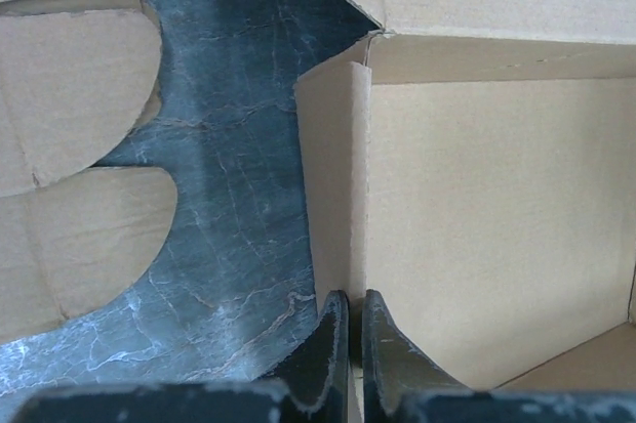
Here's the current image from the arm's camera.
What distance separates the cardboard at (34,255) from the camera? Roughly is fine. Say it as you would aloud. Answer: Sixteen centimetres.
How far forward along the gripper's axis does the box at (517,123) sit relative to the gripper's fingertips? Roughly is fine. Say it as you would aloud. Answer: Twelve centimetres.
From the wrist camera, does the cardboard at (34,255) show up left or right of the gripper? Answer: Left.
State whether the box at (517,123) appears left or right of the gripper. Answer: Right.
